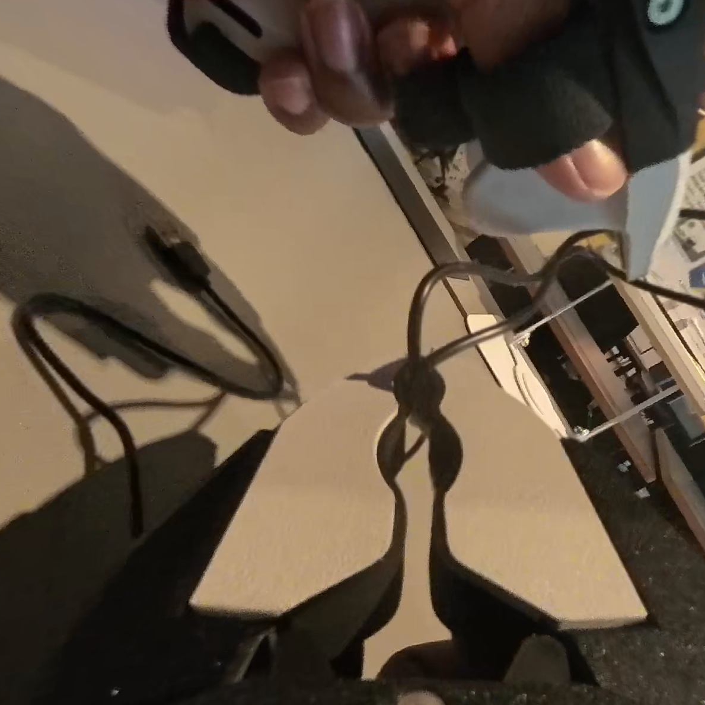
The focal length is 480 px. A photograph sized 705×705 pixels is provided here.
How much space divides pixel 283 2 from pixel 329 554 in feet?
0.43

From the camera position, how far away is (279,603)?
0.06 metres

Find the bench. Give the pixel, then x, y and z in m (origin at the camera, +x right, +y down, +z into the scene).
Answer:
[2,125], at (-0.124, -0.080, 0.201)

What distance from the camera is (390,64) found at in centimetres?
12.7

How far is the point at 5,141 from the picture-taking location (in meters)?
0.20

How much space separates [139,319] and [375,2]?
0.13 m

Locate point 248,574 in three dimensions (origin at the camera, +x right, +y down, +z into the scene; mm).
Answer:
(-14, 31, 67)

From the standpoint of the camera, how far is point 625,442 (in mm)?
1506

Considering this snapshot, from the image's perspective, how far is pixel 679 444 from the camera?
206.7cm

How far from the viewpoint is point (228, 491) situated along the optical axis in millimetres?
82

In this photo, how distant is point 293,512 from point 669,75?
0.11m

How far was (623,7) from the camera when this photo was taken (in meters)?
0.09

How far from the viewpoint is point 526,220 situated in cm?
14.0

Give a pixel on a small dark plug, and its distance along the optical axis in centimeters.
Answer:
(178,256), 22.8 centimeters

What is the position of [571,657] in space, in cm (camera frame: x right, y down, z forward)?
(2.7, 3.8, 5.2)
